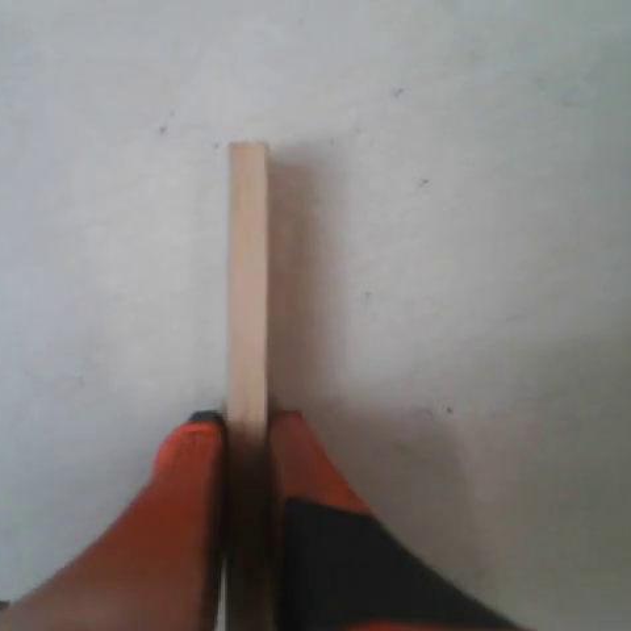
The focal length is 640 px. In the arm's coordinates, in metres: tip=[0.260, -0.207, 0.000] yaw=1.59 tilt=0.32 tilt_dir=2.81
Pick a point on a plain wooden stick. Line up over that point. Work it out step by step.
Plain wooden stick: at (247, 604)
Where the gripper would land: (244, 447)
Error right in the picture ≈ -0.002 m
Error up in the picture ≈ -0.015 m
Picture right, in the arm's axes = (cos(yaw), sin(yaw)) = (cos(1.59), sin(1.59)) = (-0.019, 1.000)
Picture up, in the arm's axes = (-sin(yaw), cos(yaw)) = (-1.000, -0.019)
Move = error right · picture right + error up · picture up = -0.002 · (-0.019, 1.000) + (-0.015) · (-1.000, -0.019) = (0.015, -0.002) m
Target = tip + move = (0.260, -0.207) + (0.015, -0.002) = (0.275, -0.209) m
Length of the move = √(0.015² + (-0.002)²) = 0.015 m
Lined up already (within 0.02 m)? 0.015 < 0.02, so yes
